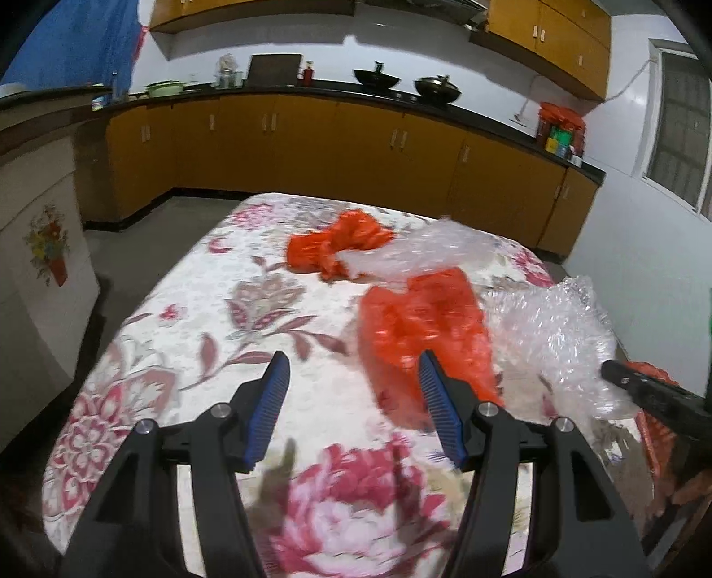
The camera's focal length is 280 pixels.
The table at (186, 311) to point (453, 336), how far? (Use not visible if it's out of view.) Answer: Close to 22.5 centimeters.
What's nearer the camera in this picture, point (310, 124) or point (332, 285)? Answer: Going with point (332, 285).
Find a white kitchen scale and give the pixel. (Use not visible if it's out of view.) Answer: not visible
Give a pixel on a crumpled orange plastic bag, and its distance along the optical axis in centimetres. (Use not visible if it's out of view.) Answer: (332, 248), 27.5 centimeters
